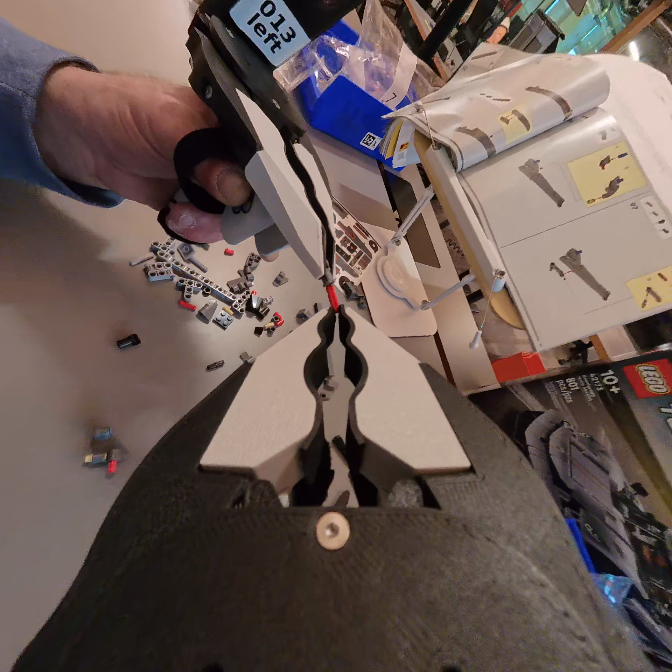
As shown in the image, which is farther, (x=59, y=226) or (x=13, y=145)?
(x=59, y=226)

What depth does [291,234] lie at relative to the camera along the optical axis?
0.463 feet

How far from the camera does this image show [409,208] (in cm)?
66.3

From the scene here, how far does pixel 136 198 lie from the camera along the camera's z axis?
20.5 cm

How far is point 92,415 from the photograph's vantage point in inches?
8.60

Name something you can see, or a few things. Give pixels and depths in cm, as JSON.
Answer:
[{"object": "counter", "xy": [65, 382], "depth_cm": 21.7}, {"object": "sticker sheet", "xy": [354, 249], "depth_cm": 47.9}, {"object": "lego box", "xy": [618, 418], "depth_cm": 35.5}, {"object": "short red pin", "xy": [331, 295], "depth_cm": 15.2}, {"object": "open instruction booklet", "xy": [552, 203], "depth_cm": 34.1}]

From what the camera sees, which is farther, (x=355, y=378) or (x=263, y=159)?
(x=263, y=159)

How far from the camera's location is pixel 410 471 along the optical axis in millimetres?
63

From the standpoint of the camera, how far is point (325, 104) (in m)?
0.510

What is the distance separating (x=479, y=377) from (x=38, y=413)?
618 millimetres

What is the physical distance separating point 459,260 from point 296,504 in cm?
232.9

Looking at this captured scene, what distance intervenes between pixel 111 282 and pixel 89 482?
6.59 inches

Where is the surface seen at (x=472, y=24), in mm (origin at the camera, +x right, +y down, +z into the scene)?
(1939, -4421, 3999)

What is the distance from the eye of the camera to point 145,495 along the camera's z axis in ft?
0.190

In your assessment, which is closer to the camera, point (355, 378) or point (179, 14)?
point (355, 378)

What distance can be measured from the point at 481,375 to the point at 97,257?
618 mm

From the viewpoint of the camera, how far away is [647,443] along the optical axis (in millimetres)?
335

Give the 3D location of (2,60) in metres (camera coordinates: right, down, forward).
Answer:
(-0.182, -0.150, 0.154)
